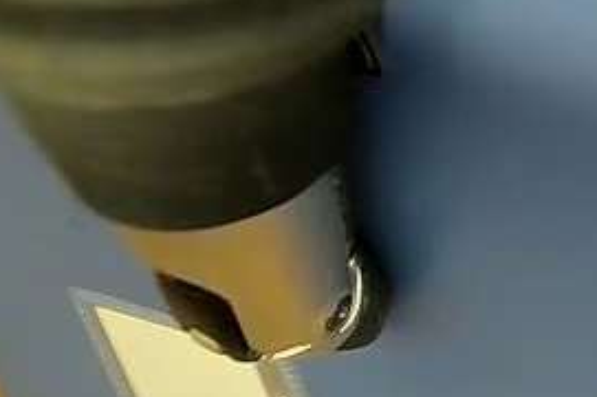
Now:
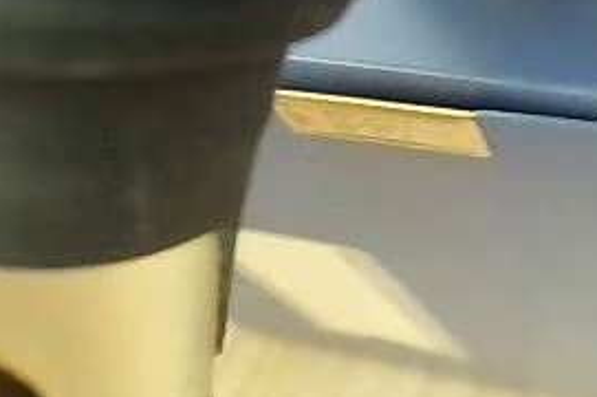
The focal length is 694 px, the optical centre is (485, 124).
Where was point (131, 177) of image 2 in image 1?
on the gripper
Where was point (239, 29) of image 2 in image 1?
on the gripper
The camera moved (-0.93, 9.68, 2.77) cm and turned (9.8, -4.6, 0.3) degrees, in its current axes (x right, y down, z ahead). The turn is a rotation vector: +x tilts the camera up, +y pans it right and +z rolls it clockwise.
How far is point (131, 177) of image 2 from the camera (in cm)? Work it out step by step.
Same point in image 1: it moves with the camera, so can't triangulate
Depth: about 5.3 cm
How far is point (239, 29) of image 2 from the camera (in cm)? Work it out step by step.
Same point in image 1: it moves with the camera, so can't triangulate
Depth: about 5.1 cm
